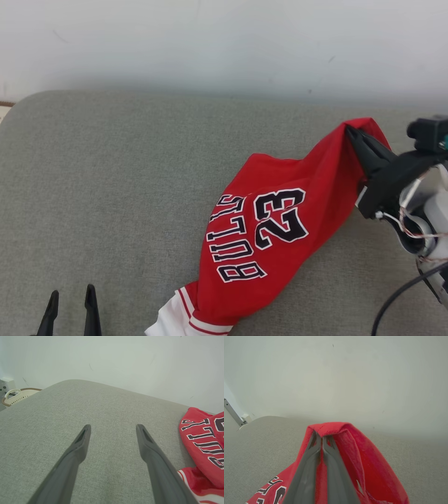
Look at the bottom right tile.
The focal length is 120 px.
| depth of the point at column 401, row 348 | 33.1 centimetres |
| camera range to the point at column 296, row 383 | 53.9 centimetres |
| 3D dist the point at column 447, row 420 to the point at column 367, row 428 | 25.4 centimetres |
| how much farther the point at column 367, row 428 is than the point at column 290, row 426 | 9.5 centimetres |
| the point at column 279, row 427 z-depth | 40.8 centimetres |
